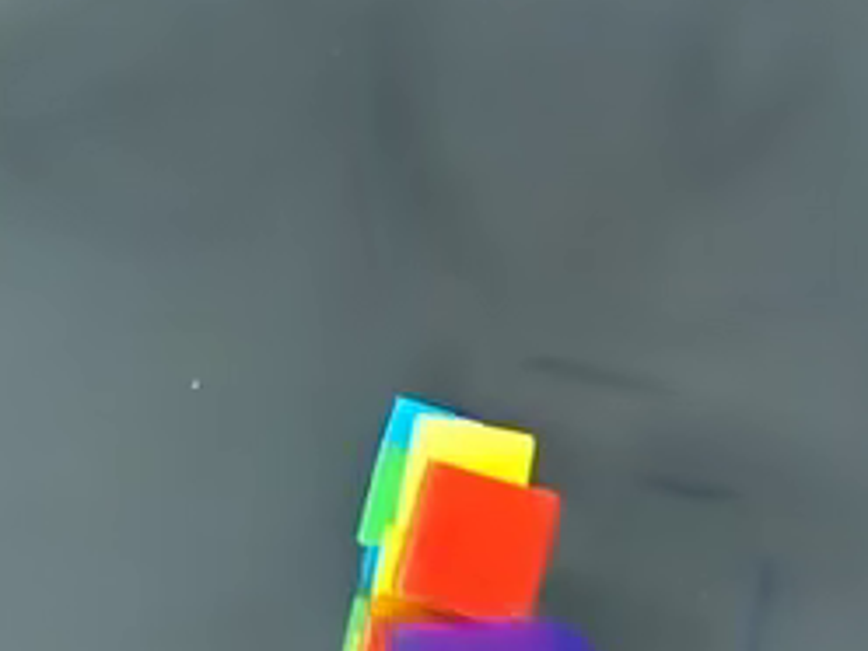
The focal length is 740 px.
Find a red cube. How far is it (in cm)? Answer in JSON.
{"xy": [477, 544], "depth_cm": 15.5}
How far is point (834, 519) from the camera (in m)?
0.297
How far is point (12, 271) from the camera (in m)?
0.251
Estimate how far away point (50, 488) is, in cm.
24.8
